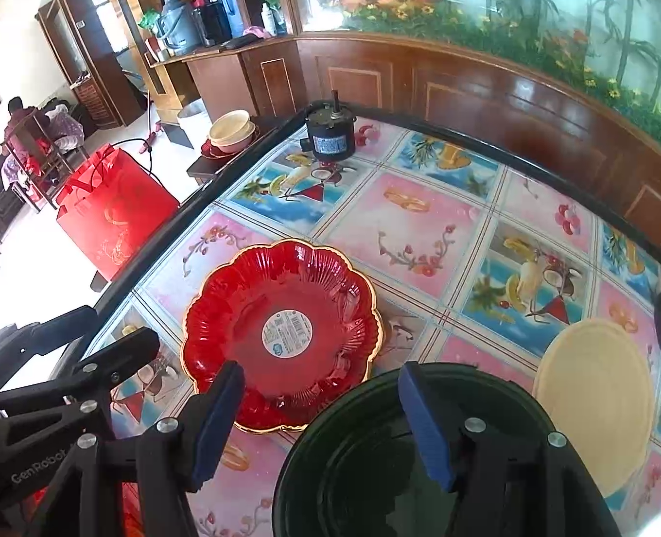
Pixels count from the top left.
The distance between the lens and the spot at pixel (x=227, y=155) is 84.9 cm.
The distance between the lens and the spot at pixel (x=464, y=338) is 22.2 cm.
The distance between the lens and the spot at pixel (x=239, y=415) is 18.6 cm.
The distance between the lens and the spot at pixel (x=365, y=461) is 17.6 cm.
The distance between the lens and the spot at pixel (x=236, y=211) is 33.2 cm.
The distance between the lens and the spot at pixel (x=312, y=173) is 35.3 cm.
